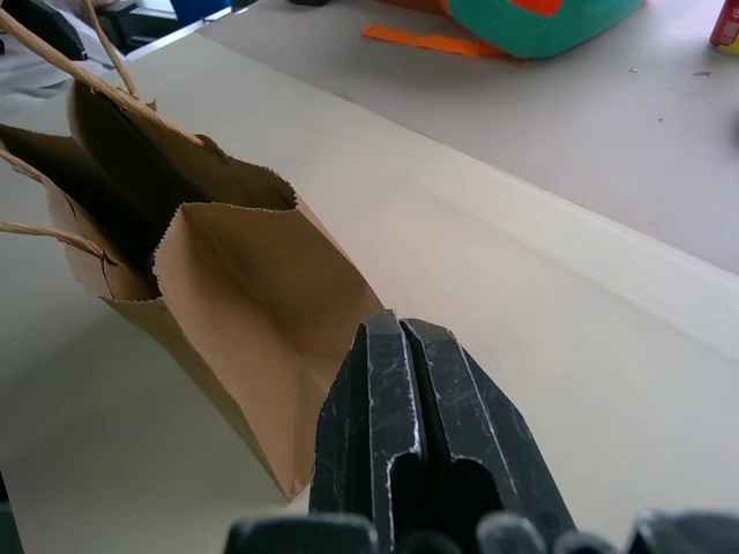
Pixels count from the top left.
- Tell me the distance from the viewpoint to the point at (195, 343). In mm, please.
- 141 millimetres
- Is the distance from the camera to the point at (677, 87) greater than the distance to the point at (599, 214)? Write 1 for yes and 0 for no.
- 1
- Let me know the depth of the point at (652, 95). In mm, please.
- 363 millimetres
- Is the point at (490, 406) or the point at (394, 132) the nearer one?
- the point at (490, 406)
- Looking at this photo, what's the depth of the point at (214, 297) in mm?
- 160 millimetres
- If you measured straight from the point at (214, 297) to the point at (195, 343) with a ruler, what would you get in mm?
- 24 millimetres
